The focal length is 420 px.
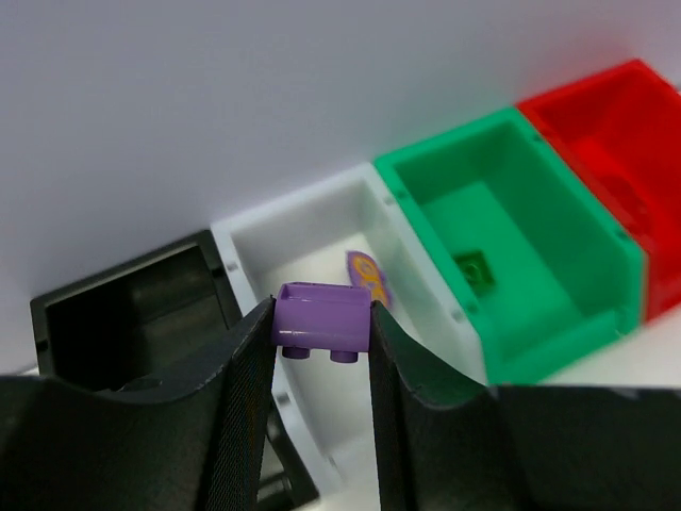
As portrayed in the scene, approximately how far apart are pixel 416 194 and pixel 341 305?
0.755 feet

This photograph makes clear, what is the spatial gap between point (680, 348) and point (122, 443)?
38.4cm

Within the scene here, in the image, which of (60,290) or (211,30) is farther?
(60,290)

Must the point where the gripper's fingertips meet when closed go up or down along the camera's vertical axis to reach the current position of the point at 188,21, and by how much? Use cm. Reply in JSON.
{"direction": "up", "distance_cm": 11.3}

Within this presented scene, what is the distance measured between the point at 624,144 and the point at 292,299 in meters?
0.373

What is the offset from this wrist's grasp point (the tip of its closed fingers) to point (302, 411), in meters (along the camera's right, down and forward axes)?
(-0.015, 0.070, 0.088)

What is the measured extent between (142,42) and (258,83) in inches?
2.20

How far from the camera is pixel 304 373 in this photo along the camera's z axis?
0.309 m

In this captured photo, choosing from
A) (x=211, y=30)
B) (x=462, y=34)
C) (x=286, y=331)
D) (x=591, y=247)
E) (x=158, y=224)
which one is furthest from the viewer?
(x=591, y=247)

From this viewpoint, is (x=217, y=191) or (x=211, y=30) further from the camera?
(x=217, y=191)

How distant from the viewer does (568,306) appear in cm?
32.1

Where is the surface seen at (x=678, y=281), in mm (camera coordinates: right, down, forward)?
(230, 16, 279)

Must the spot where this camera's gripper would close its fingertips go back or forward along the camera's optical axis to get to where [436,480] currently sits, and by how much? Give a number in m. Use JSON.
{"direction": "back", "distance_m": 0.094}

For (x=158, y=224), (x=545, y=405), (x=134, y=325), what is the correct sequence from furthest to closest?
1. (x=134, y=325)
2. (x=158, y=224)
3. (x=545, y=405)

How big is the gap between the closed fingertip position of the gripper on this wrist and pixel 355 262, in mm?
163

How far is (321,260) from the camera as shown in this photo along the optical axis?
0.349m

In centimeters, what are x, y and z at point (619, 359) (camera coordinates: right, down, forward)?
(20.9, 7.5, 30.6)

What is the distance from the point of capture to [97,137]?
0.628ft

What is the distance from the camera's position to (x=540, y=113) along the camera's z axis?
0.320m

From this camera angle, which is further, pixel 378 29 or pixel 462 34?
pixel 462 34

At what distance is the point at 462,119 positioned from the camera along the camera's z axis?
30.5cm

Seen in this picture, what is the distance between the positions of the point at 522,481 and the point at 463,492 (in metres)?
0.017

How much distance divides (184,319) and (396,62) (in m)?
0.243

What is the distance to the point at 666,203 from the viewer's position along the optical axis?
13.75 inches

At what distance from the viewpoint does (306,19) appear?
0.187 meters

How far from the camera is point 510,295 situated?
32.8 cm

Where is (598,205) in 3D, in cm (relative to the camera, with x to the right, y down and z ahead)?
(17.2, -3.4, 27.3)
